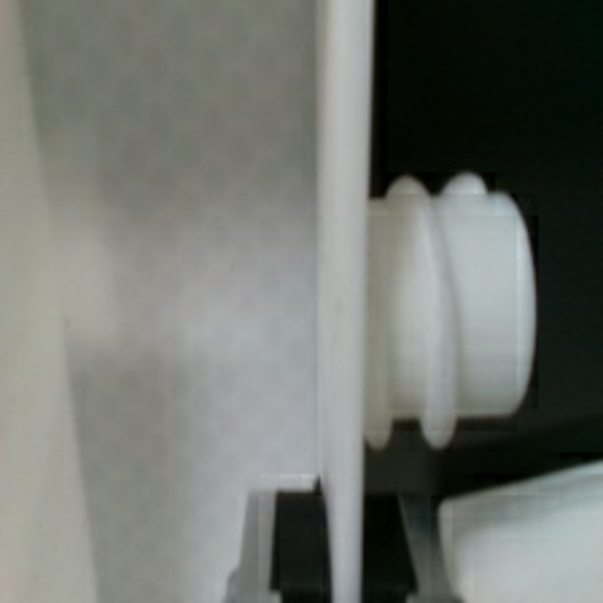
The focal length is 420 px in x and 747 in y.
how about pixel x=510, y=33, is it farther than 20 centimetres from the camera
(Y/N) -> N
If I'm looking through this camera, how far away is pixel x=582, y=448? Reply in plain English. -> Somewhere near 11.0 centimetres.
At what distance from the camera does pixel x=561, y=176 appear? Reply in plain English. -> Pixel x=561, y=176 sits about 9.6 centimetres away.
